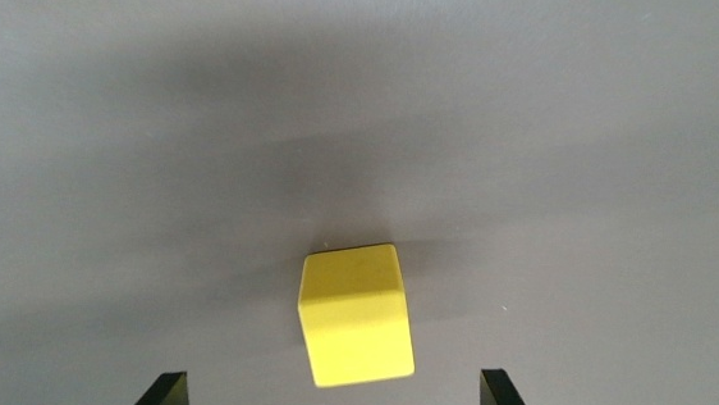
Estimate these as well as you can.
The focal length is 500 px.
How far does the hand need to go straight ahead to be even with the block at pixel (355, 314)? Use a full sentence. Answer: Along the tool axis, the block at pixel (355, 314) sits beyond the tool tip by 0.068 metres.
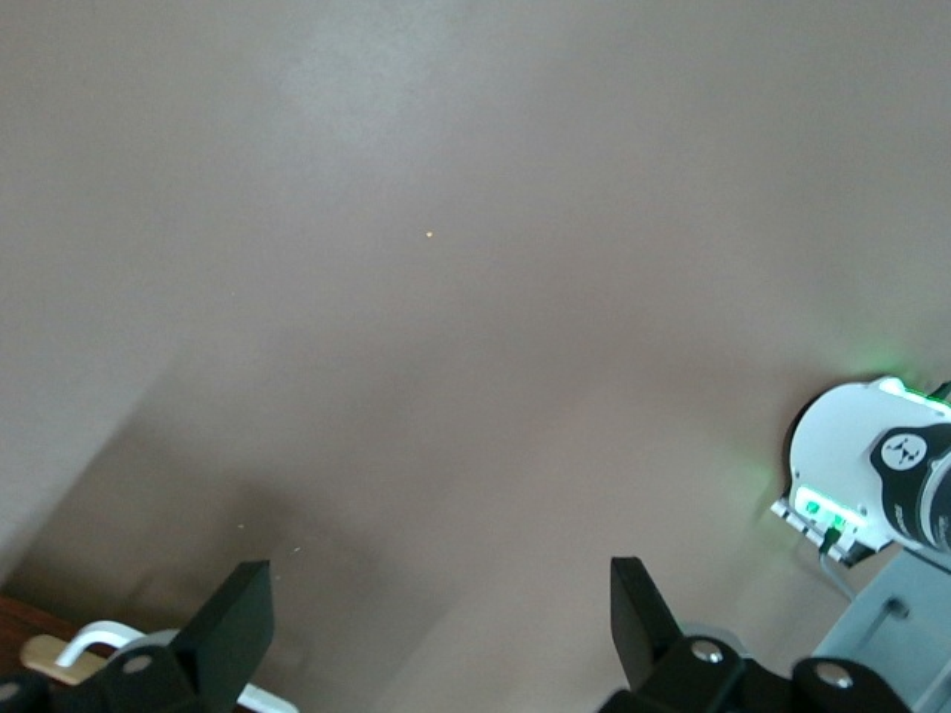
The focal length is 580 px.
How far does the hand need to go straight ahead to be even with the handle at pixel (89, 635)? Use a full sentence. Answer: Along the tool axis, the handle at pixel (89, 635) sits beyond the tool tip by 0.188 metres.
